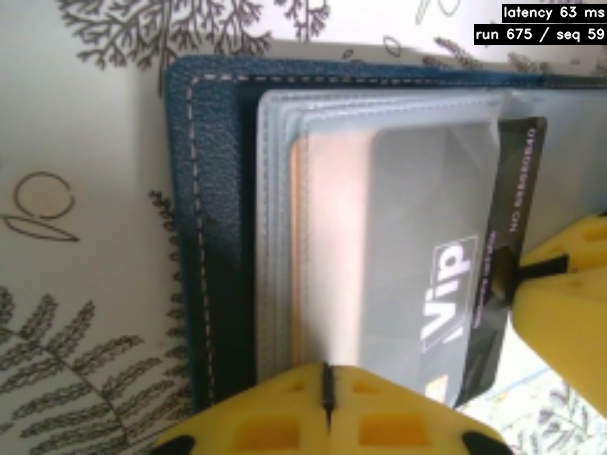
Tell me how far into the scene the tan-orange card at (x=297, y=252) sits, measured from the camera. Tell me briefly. Depth: 0.078 m.
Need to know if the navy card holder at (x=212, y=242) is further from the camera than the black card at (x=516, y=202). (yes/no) No.
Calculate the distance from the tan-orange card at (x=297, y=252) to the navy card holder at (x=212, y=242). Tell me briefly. Around 0.015 m, point to point.
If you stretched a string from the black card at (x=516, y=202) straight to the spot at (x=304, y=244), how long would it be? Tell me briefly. Best guess: 0.065 m.
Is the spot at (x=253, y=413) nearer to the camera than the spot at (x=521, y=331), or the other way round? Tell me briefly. The spot at (x=253, y=413), by the look of it.
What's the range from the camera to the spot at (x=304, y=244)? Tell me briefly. 0.078 m.
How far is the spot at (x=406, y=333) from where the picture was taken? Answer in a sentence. I'd say 0.101 m.
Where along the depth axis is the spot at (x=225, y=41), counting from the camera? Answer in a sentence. It's about 0.073 m away.
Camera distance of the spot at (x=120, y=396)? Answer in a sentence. The depth is 0.079 m.
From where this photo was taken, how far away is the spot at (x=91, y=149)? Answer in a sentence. I'd estimate 0.067 m.
